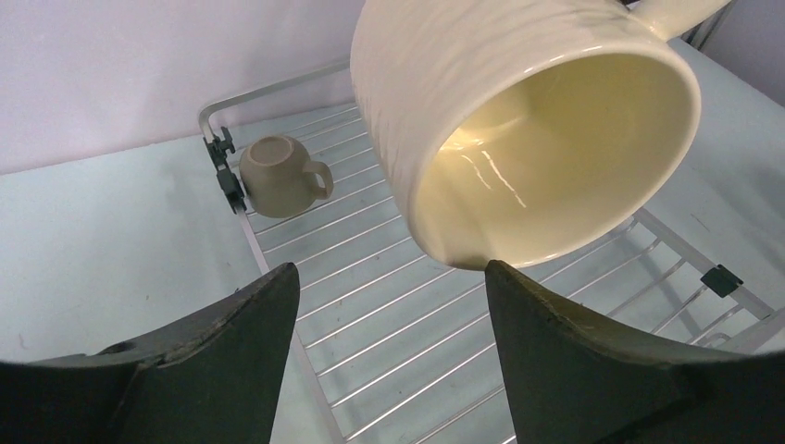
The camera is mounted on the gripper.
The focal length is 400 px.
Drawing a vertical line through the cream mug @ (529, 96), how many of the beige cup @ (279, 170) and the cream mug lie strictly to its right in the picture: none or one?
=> None.
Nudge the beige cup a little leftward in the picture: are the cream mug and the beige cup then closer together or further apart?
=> Further apart.
